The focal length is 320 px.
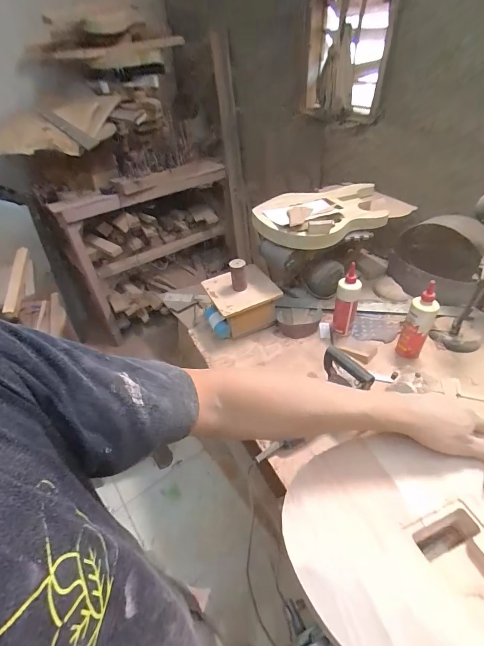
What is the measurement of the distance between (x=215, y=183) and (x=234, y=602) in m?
1.847

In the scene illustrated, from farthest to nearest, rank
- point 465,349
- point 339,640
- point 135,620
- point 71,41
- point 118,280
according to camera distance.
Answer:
point 118,280
point 71,41
point 465,349
point 339,640
point 135,620

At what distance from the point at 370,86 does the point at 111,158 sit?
1067mm

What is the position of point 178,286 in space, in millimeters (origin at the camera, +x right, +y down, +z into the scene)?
(-382, -216, 1946)

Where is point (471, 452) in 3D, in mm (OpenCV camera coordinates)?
(276, 155, 390)

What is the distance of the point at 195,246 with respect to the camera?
78.09 inches

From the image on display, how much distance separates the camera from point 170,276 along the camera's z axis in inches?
76.51

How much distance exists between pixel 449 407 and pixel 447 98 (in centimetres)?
120.0

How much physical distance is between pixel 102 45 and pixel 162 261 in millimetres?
1004

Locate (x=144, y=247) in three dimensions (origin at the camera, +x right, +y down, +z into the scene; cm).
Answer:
(-51.3, -39.6, 171.3)

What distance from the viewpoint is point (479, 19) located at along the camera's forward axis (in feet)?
2.891

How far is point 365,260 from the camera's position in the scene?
135.2 cm

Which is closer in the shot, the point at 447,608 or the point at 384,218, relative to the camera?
the point at 447,608

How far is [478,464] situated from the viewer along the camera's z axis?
1.292 feet

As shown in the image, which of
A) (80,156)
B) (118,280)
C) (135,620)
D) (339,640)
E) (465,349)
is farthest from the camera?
(118,280)

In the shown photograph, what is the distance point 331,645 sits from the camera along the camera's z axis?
311 mm

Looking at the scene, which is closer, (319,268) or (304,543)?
(304,543)

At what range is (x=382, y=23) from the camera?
1.169m

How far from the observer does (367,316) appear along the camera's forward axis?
3.560ft

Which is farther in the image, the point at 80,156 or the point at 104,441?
the point at 80,156

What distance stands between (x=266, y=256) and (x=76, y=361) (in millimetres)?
840

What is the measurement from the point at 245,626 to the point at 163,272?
162.7cm

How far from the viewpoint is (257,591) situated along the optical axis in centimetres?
117.1
